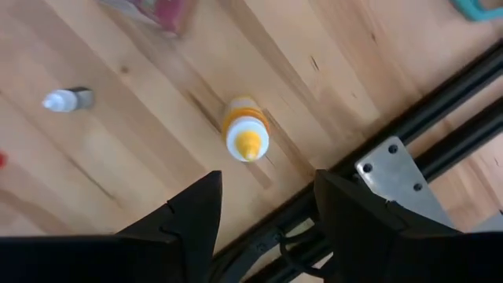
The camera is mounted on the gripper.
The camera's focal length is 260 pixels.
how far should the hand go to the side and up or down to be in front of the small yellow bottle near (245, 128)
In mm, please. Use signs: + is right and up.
[-13, 8]
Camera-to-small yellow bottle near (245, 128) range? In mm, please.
155
